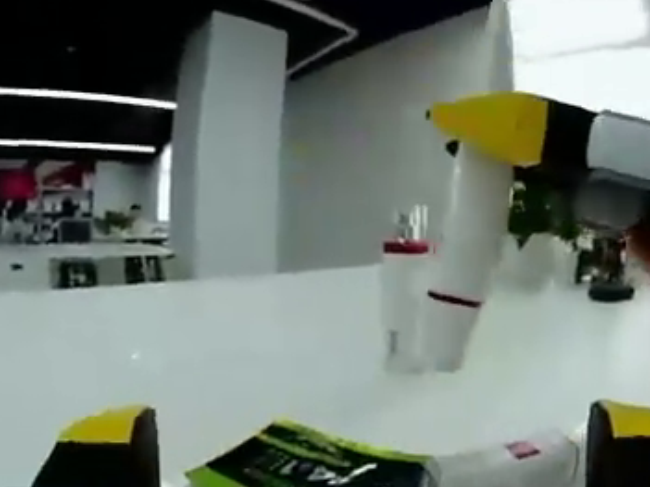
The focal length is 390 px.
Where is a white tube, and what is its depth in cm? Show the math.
Position in the image: (482, 180)
Opposite edges: (440, 255), (493, 266)
Span in the image = √((493 − 440)² + (266 − 255)²) = 54 px
Actual span ≈ 2.4 cm
Distance = focal length × actual span ÷ span in the image = 390 × 2.4 ÷ 54 = 17.3 cm
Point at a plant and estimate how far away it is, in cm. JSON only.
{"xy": [539, 208], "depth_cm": 91.3}
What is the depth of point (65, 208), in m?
3.614
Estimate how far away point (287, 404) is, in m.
0.294
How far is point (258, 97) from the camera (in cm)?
283.6
